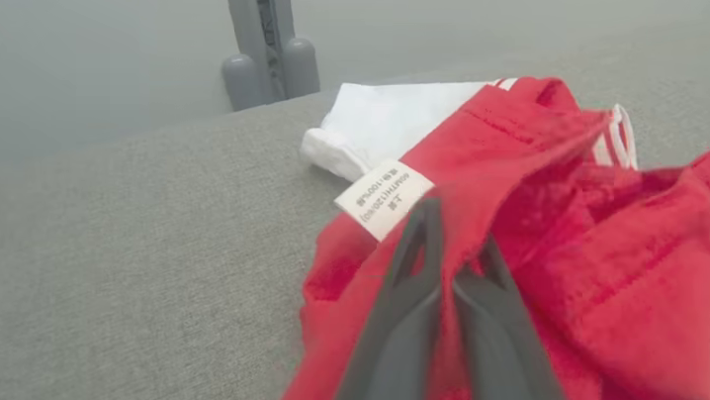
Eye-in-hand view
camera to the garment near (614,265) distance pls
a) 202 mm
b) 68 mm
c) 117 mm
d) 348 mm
c) 117 mm

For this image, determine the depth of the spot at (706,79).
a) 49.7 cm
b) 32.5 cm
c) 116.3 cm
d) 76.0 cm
b) 32.5 cm

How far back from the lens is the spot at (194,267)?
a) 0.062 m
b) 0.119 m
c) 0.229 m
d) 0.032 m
c) 0.229 m

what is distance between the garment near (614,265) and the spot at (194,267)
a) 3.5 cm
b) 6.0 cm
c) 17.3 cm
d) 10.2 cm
c) 17.3 cm

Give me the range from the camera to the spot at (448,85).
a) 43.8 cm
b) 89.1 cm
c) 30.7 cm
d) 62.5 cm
c) 30.7 cm

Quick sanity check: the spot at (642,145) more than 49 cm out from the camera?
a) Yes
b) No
b) No

